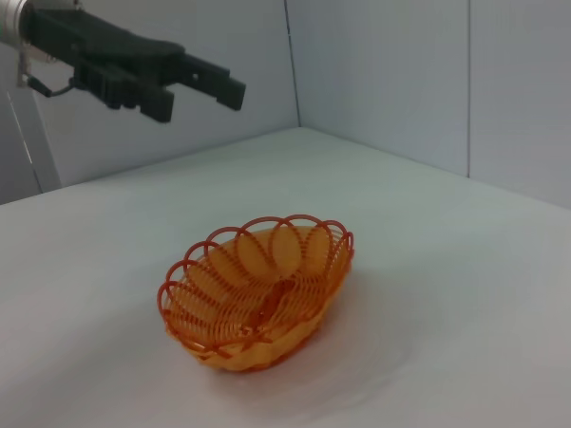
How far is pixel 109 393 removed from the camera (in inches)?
15.34

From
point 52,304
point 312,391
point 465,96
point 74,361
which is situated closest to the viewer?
point 312,391

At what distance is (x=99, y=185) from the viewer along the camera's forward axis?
0.832 m

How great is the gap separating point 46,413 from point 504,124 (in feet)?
1.590

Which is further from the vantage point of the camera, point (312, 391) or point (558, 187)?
point (558, 187)

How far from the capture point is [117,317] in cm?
48.1

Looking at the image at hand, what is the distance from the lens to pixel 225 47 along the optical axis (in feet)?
2.940

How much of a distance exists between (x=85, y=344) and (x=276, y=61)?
0.623m

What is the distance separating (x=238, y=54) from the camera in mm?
910

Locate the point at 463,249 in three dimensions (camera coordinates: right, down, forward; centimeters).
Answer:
(15.7, 3.1, 50.8)

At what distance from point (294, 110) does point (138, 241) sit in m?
0.452

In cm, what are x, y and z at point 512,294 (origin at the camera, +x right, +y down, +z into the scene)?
(17.0, 6.1, 43.3)

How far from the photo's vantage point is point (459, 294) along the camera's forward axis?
1.448 ft

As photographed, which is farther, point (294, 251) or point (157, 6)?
point (157, 6)

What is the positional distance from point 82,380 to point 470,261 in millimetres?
318

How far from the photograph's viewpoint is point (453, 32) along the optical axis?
61.2 centimetres

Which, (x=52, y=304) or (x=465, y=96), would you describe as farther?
(x=465, y=96)

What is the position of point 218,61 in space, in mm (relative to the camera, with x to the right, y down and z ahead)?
(-103, -238, 897)

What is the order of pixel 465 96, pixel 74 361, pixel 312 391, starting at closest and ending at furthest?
pixel 312 391 → pixel 74 361 → pixel 465 96

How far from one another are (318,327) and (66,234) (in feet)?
1.221

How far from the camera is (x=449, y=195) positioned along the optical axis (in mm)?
621

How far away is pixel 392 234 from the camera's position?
1.816 ft

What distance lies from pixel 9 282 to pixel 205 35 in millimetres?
479
